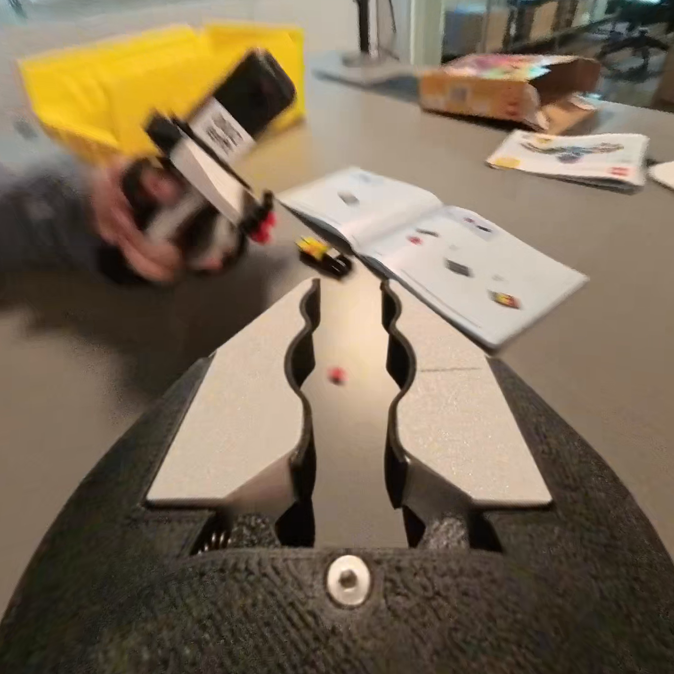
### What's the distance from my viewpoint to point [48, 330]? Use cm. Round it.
The distance between the lens and point [48, 330] is 28 centimeters.

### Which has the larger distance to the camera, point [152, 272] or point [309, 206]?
Of point [152, 272] and point [309, 206], the more remote from the camera is point [309, 206].

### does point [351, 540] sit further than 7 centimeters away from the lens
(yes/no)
Yes

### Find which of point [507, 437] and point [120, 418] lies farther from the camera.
Comparing how far point [507, 437] and point [120, 418] are from the camera, the farther is point [120, 418].

